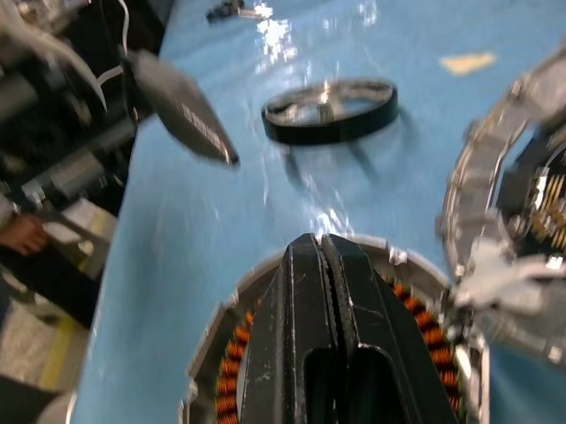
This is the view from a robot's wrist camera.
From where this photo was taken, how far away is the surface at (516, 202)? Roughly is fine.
10 centimeters
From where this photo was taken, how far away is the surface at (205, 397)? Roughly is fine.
12 centimeters
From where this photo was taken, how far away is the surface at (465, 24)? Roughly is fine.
24 centimeters
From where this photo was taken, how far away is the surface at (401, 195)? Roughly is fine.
17 centimeters
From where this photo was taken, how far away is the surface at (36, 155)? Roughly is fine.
14 centimeters
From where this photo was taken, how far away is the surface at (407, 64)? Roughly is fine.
23 centimeters
